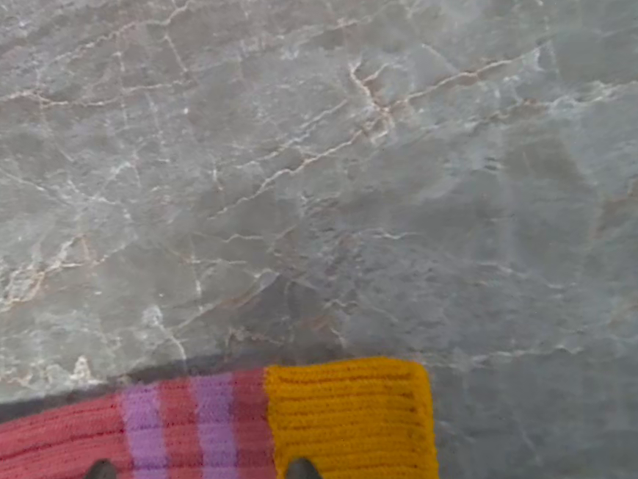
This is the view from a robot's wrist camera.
How far does the camera sit from the spot at pixel column 496, row 84, in cm?
15.0
How far off is the spot at pixel column 520, row 137 from the spot at pixel column 552, row 79, in cm?
1.7
From the camera, how far is the spot at pixel column 520, row 137, in cm?
15.0
Depth reading at the spot at pixel column 597, row 447, in cm?
14.5
how far apart the spot at pixel column 184, row 120 and the spot at pixel column 513, row 231
Answer in cm.
9.4
How far is the spot at pixel column 496, row 84 away from the spot at pixel column 550, row 467, in cm?
9.3
